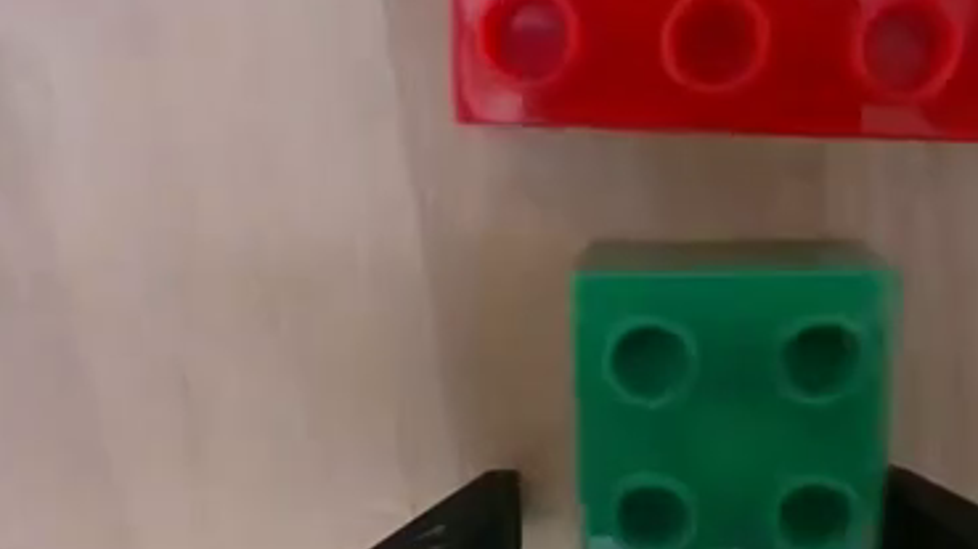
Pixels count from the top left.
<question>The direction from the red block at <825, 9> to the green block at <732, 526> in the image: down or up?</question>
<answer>down</answer>
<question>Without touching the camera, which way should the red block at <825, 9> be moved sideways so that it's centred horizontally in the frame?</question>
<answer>left</answer>
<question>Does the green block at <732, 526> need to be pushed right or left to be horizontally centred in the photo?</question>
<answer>left</answer>
